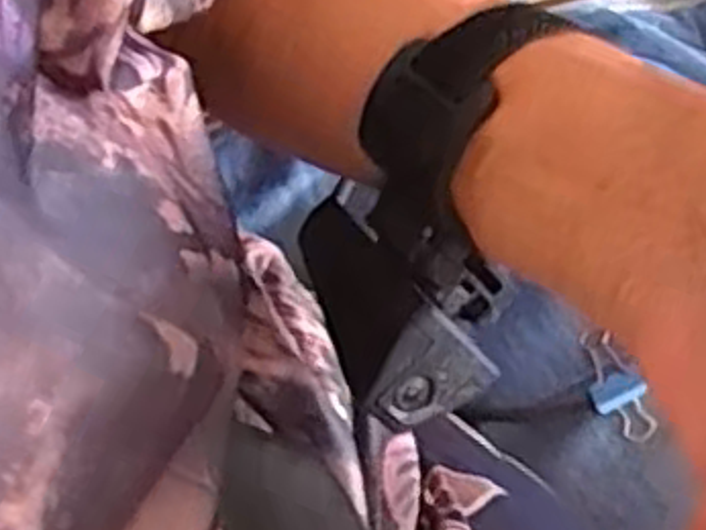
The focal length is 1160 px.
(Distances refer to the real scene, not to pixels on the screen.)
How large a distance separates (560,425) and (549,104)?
0.19m

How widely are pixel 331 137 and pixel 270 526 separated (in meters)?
0.10

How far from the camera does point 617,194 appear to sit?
23.7 cm

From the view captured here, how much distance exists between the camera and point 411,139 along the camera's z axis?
0.29m

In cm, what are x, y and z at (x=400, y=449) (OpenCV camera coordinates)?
(1.5, 5.4, 35.1)

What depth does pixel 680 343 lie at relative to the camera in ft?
0.71

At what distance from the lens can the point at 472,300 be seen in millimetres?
302

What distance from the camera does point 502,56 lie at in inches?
10.73

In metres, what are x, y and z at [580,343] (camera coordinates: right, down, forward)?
(0.084, 0.029, 0.426)

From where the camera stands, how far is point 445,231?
0.29 m

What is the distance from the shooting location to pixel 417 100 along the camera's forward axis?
28.0cm

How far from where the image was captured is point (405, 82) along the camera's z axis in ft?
0.93

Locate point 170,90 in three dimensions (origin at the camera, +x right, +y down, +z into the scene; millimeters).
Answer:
(-40, -39, 262)

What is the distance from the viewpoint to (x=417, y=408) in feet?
0.95
